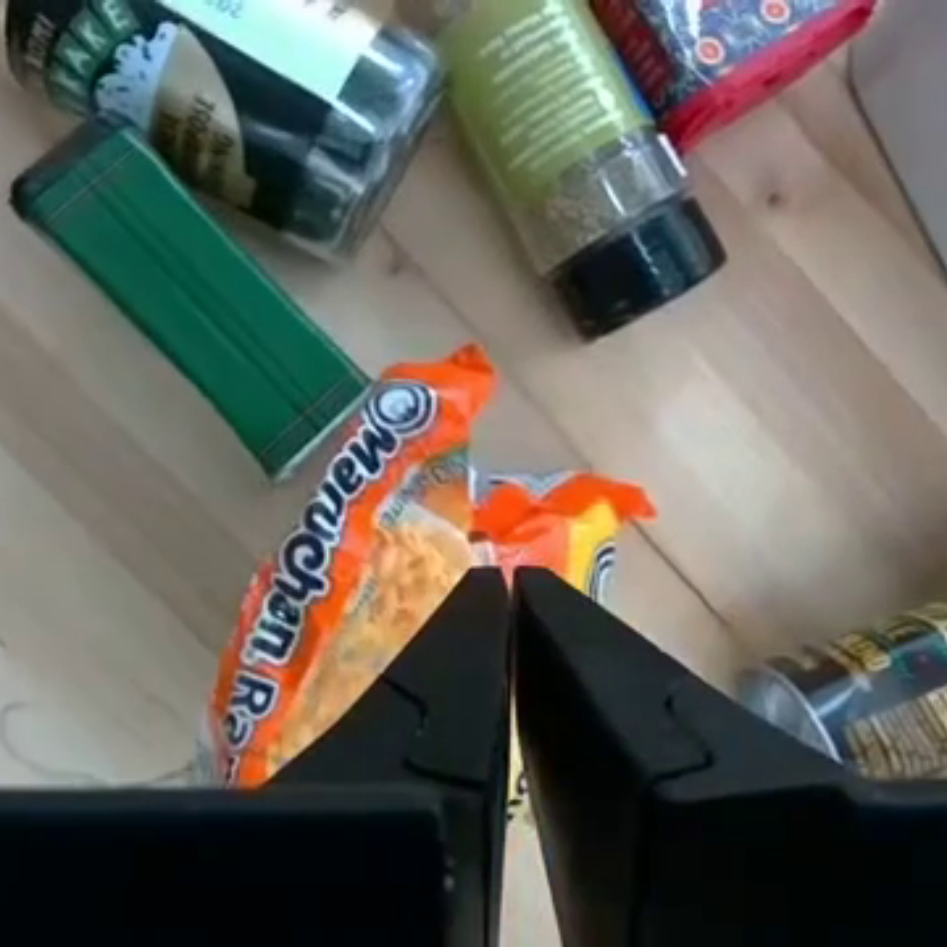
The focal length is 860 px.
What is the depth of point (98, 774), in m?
0.229
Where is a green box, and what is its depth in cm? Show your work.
Pixel: (182, 295)
Edge pixels: (146, 333), (237, 246)
Apparent span = √((237 − 146)² + (333 − 246)²) = 126 px
True span ≈ 2.6 cm
Distance = focal length × true span ÷ apparent span = 860 × 2.6 ÷ 126 = 17.7 cm
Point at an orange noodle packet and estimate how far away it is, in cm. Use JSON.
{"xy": [332, 593], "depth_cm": 13.5}
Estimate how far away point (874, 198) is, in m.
0.266
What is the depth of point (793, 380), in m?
0.261
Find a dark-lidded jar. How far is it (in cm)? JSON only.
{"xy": [211, 80], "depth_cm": 18.2}
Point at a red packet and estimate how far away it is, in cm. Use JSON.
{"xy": [745, 46], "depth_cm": 21.2}
